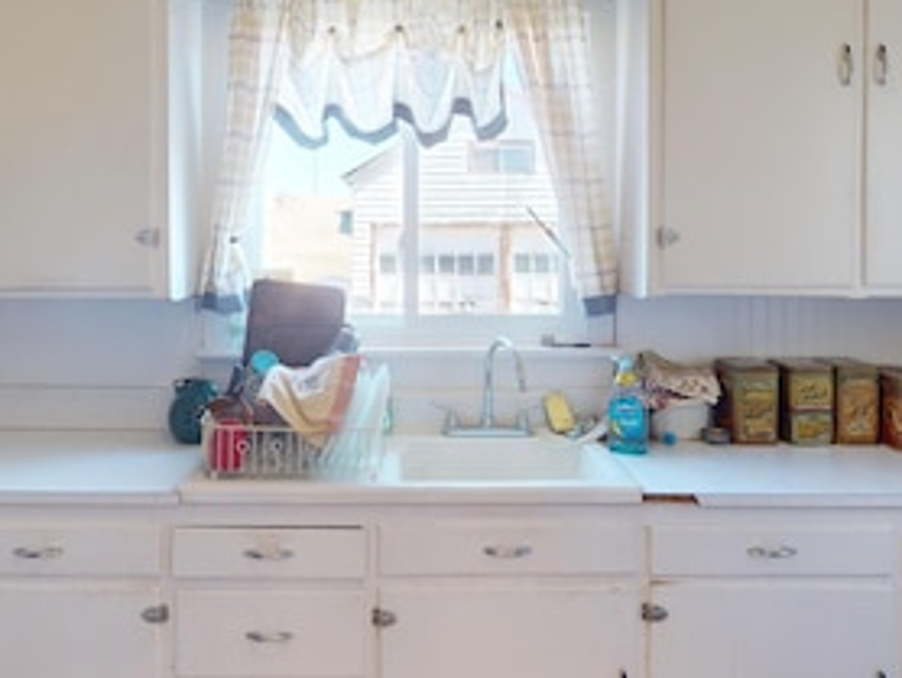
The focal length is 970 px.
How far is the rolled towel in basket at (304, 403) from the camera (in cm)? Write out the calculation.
Opposite edges: (258, 398), (353, 398)
Real size ~ 21.8 cm
Apparent size = 353 - 258 = 95 px
Depth = focal length * real size / apparent size = 970 * 21.8 / 95 = 222.6 cm
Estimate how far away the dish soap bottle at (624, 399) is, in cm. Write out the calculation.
Opposite edges: (627, 354), (626, 455)
Real size ~ 26.7 cm
Apparent size = sqrt((627 - 626)**2 + (455 - 354)**2) = 101 px
Depth = focal length * real size / apparent size = 970 * 26.7 / 101 = 256.4 cm
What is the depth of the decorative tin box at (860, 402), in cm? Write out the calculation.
Opposite edges: (856, 360), (857, 445)
Real size ~ 23.6 cm
Apparent size = sqrt((857 - 856)**2 + (445 - 360)**2) = 85 px
Depth = focal length * real size / apparent size = 970 * 23.6 / 85 = 269.3 cm
